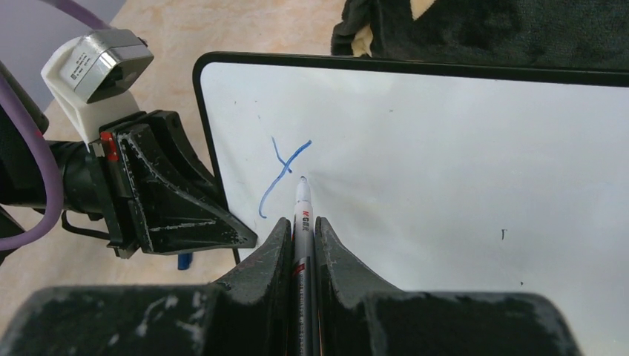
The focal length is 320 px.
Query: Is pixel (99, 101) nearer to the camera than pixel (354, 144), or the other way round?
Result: Pixel (354, 144)
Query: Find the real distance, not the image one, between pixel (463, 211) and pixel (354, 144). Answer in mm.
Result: About 71 millimeters
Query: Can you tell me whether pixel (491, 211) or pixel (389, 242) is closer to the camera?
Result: Pixel (491, 211)
